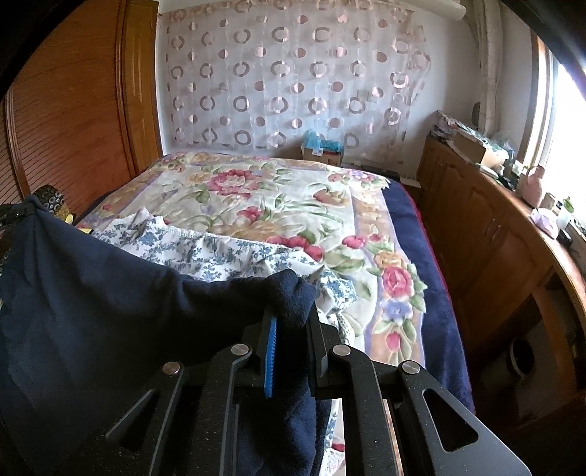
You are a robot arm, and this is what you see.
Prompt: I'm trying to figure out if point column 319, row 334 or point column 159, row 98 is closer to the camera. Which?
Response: point column 319, row 334

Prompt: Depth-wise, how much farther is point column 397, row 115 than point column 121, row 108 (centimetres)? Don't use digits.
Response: sixty-nine centimetres

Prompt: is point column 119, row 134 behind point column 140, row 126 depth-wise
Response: no

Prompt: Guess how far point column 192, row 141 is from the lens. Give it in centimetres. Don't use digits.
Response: one hundred eighty-eight centimetres

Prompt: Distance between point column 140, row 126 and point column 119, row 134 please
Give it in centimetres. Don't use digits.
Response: eighty-three centimetres

